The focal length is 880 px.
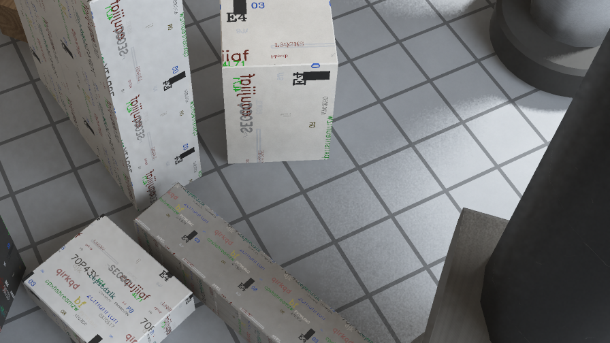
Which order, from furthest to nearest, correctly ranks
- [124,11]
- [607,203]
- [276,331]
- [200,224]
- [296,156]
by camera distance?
[296,156] > [200,224] > [276,331] > [124,11] > [607,203]

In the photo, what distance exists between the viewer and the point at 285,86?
0.602 m

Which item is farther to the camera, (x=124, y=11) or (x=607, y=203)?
(x=124, y=11)

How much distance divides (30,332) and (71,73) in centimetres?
17.8

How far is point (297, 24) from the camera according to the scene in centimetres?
60.5

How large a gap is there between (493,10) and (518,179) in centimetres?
17.9

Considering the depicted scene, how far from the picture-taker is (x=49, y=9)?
558mm

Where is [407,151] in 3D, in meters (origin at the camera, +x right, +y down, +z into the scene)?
(0.080, -0.016, 0.688)

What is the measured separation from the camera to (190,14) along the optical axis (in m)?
0.761

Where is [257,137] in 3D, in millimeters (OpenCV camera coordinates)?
(-35, -25, 649)

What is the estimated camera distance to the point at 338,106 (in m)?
0.710

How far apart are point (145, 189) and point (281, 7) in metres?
0.162

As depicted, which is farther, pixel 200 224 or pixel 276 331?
pixel 200 224

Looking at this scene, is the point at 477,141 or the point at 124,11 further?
the point at 477,141

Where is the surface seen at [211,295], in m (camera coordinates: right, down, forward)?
(-0.062, 0.082, 0.583)

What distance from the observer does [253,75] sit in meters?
0.590

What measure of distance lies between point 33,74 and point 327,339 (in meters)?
0.342

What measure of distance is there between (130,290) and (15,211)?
12.6 cm

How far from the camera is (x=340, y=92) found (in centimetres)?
71.8

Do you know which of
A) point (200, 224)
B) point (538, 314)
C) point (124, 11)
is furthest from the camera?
point (200, 224)

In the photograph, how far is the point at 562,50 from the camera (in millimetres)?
706

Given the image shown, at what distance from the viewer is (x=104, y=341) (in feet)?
1.840

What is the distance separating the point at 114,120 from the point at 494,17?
1.138 ft
